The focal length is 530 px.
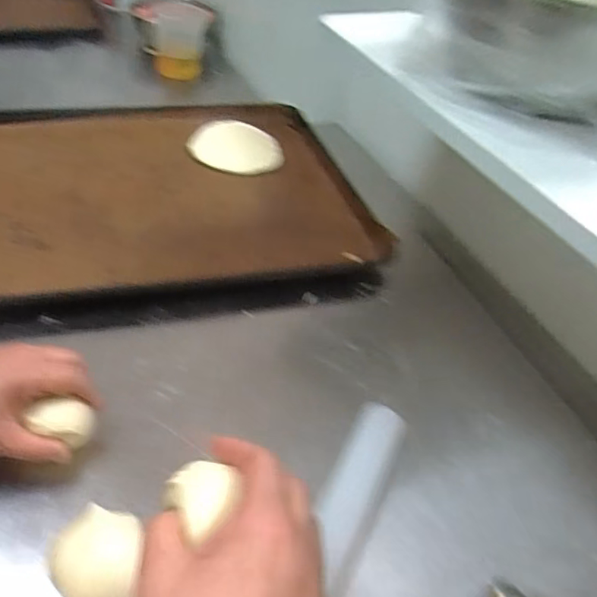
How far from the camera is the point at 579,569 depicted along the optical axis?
449 mm

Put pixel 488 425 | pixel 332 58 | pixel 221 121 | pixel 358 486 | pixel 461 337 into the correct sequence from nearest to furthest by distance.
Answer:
pixel 358 486 → pixel 488 425 → pixel 461 337 → pixel 221 121 → pixel 332 58

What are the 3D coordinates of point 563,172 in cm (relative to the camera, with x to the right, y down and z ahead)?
(17.3, -8.6, 38.2)

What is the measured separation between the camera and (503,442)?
512 mm

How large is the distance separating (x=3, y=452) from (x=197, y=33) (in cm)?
113.1

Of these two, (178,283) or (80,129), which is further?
(80,129)

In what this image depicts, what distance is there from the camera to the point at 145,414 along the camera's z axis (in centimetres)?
45.6

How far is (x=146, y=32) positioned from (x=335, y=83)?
47.1 cm

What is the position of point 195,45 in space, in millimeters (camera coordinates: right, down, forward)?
(-246, -597, 1189)

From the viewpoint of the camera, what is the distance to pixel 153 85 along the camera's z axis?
4.021ft

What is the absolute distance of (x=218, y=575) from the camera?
0.725ft

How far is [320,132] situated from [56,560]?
734mm

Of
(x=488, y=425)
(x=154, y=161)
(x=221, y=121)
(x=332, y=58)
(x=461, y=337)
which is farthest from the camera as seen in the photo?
(x=332, y=58)

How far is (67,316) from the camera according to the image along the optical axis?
514 mm

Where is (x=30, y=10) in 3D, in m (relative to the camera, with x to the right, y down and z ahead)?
(-0.791, -0.852, 1.414)

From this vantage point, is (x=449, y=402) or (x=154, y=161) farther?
(x=154, y=161)

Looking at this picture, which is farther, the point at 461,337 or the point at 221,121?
the point at 221,121

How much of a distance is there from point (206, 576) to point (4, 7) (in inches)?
68.47

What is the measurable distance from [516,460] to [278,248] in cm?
33.3

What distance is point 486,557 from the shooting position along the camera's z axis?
434 millimetres

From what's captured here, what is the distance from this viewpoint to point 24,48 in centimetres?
121.1

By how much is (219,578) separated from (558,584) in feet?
1.060

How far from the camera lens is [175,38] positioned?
117.6 centimetres
